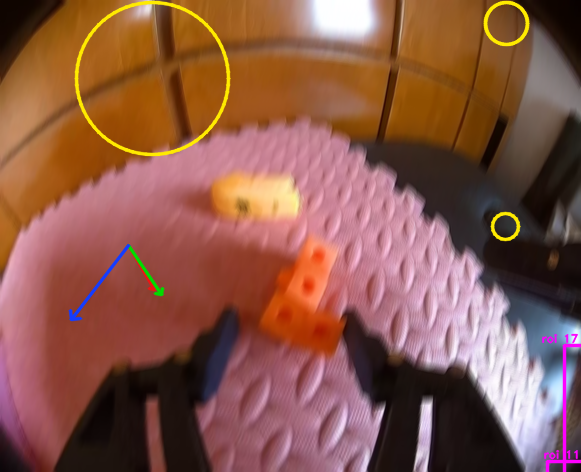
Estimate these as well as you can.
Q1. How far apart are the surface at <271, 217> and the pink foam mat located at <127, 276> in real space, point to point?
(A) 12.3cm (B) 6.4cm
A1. A

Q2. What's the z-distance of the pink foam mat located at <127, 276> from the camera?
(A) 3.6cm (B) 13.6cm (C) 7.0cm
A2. B

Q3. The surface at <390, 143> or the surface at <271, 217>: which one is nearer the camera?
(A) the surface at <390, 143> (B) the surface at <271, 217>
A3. B

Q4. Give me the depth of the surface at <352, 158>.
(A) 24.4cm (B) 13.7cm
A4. A

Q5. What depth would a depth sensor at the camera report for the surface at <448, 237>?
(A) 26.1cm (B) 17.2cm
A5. B

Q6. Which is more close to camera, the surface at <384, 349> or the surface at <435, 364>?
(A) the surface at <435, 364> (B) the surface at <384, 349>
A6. B

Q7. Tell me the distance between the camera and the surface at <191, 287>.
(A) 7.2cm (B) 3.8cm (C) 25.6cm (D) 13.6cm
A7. D

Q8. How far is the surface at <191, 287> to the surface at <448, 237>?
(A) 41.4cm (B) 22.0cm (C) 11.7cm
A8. B

